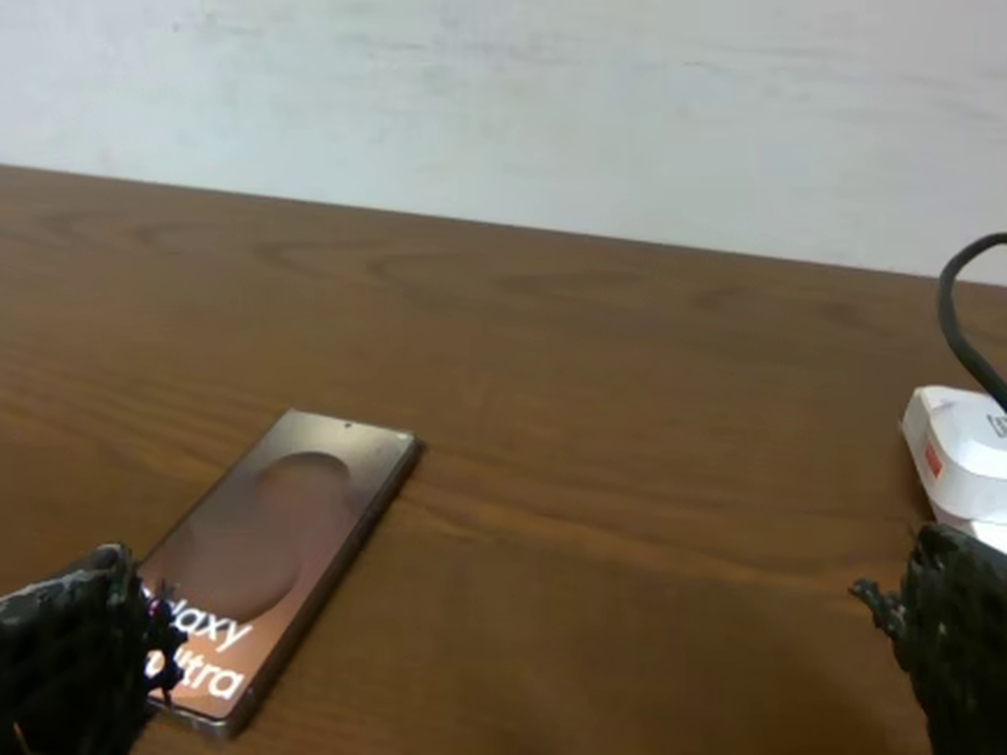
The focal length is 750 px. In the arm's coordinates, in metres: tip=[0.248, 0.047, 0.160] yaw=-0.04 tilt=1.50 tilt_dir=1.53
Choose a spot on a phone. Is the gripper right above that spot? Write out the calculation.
Phone: at (244, 568)
Where the gripper would land: below the image
Offset right in the image ≈ -0.104 m
Offset up in the image ≈ 0.155 m
Image right, in the arm's axes = (cos(yaw), sin(yaw)) = (cos(-0.04), sin(-0.04)) = (0.999, -0.040)
Image up, in the arm's axes = (-sin(yaw), cos(yaw)) = (0.040, 0.999)
Move = offset right × image right + offset up × image up = -0.104 × (0.999, -0.040) + 0.155 × (0.040, 0.999) = (-0.098, 0.159) m
Target = tip + move = (0.248, 0.047) + (-0.098, 0.159) = (0.150, 0.206) m
Distance to move = √((-0.098)² + 0.159²) = 0.187 m
Lined up (within 0.02 m)? 0.187 ≥ 0.02, so no
